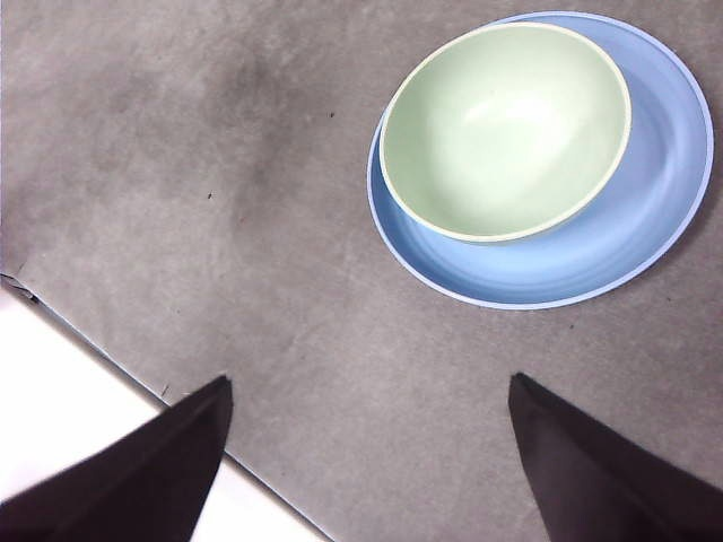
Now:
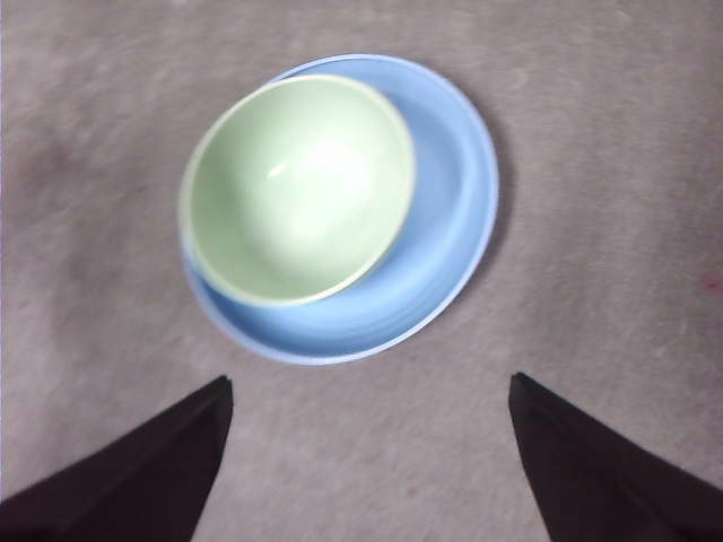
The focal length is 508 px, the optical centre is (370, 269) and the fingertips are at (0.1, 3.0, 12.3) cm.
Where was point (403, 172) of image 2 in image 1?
[616, 135]
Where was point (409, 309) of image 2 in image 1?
[579, 277]
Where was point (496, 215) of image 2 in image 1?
[700, 204]
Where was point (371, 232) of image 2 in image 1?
[556, 191]
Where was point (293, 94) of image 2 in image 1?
[507, 40]
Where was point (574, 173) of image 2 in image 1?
out of view
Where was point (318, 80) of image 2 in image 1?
[540, 28]
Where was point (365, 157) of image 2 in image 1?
[567, 116]
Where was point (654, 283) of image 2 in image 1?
out of view
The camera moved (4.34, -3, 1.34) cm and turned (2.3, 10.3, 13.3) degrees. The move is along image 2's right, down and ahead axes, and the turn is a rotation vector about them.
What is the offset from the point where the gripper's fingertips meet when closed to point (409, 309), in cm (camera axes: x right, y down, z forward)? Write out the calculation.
In image 1: (579, 277)
Lens distortion: small
With the camera's turn undone = (579, 277) rotated by (-2.3, -10.3, -13.3) degrees = (478, 261)
Shift in x = 478 - 409 = 69 px
Pixels from centre = 478 - 370 = 108 px
Depth = (focal length * move right - pixels from centre * move ahead) / shift = (508 * 4.34 - 108 * 1.34) / 69 = (2204.72 - 144.72) / 69 = 2060 / 69 = 29.9 cm
Right of the camera = (x - centre x) * depth / focal length = (409 - 370) * 29.9 / 508 = 2.3 cm
Down from the camera = (y - centre y) * depth / focal length = (309 - 269) * 29.9 / 508 = 2.4 cm
Offset = (right, down, depth) - fingertips = (2.3, 2.4, 29.9) - (0.1, 3.0, 12.3) = (2.2, -0.6, 17.6) cm
Would closing now pinch that exact spot? no
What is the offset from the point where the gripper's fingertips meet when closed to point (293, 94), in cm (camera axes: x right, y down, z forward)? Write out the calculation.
In image 1: (507, 40)
Lens distortion: small
With the camera's turn undone = (507, 40) rotated by (-2.3, -10.3, -13.3) degrees = (361, 55)
Shift in x = 361 - 293 = 68 px
Pixels from centre = 361 - 370 = -9 px
Depth = (focal length * move right - pixels from centre * move ahead) / shift = (508 * 4.34 - (-9) * 1.34) / 68 = (2204.72 - (-12.06)) / 68 = 2216.78 / 68 = 32.6 cm
Right of the camera = (x - centre x) * depth / focal length = (293 - 370) * 32.6 / 508 = -4.9 cm
Down from the camera = (y - centre y) * depth / focal length = (94 - 269) * 32.6 / 508 = -11.2 cm
Offset = (right, down, depth) - fingertips = (-4.9, -11.2, 32.6) - (0.1, 3.0, 12.3) = (-5.0, -14.2, 20.3) cm
Would closing now pinch that exact spot? no
